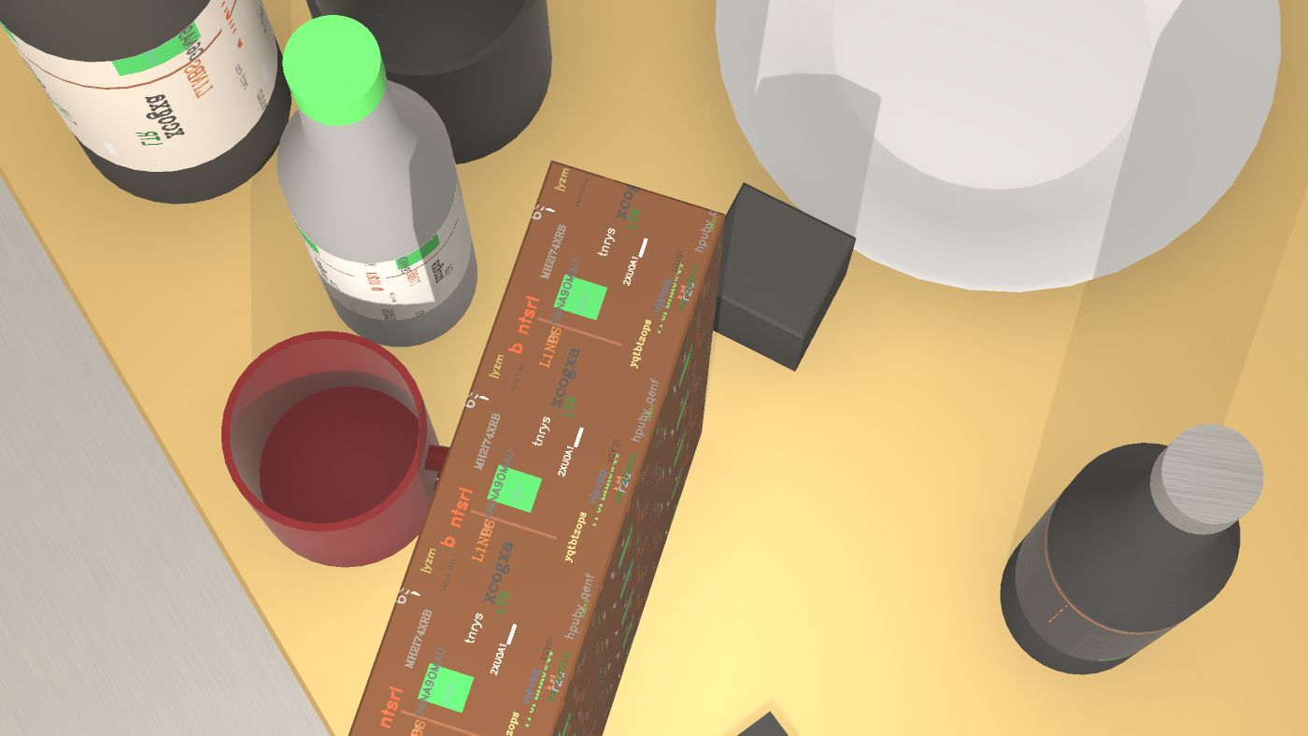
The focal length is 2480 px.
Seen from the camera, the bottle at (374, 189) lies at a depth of 32.2 inches.
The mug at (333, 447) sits 37.8 inches from the camera.
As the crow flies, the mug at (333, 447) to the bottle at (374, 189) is 6.8 inches.
